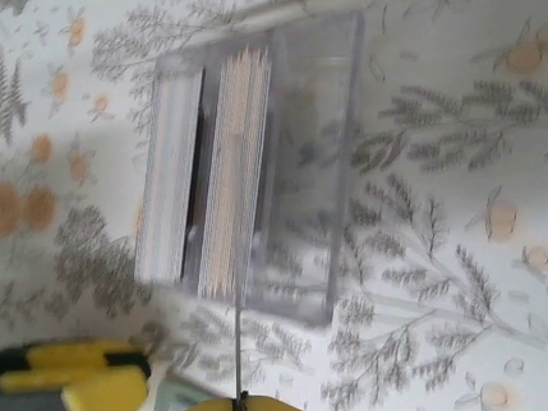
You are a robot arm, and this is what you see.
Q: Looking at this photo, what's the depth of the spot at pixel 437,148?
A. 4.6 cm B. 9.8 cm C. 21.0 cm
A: C
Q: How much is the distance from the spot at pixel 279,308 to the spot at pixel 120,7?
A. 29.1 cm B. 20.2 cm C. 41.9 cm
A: B
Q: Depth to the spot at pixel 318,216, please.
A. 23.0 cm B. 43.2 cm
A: A
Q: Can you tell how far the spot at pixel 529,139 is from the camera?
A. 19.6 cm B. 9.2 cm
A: A
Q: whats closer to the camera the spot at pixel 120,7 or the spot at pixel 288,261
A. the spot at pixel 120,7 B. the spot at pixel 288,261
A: B
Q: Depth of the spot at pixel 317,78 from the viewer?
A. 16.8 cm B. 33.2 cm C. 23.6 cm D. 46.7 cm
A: C
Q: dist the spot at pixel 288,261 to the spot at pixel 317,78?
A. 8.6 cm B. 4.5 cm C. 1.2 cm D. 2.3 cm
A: A
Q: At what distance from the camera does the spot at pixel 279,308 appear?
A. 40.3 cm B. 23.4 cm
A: B
